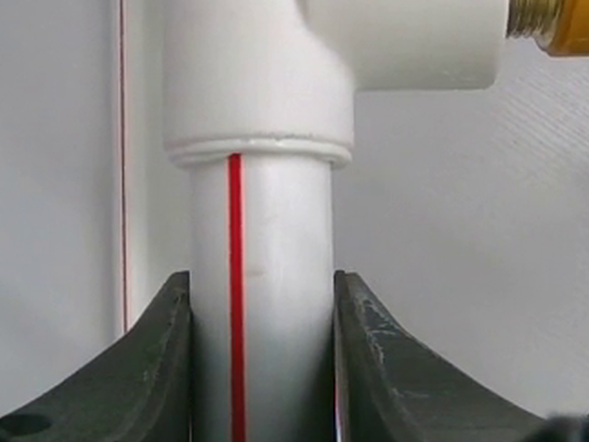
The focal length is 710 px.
(1) Relative to the camera, is the spot at pixel (529, 232) nearer than the spot at pixel (383, 362)? Answer in JSON.
Solution: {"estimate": false}
(2) From where the camera stands, is the spot at pixel (473, 397) or the spot at pixel (46, 251) closer? Answer in JSON.
Solution: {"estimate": "spot at pixel (473, 397)"}
(3) Let me know the depth of the spot at pixel (318, 210). [centimetres] Roughly is fine. Answer in JSON.
Solution: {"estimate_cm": 13}
(4) Would you say the spot at pixel (400, 243) lies more than 20 centimetres from where the camera is? Answer in JSON.
Solution: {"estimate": true}
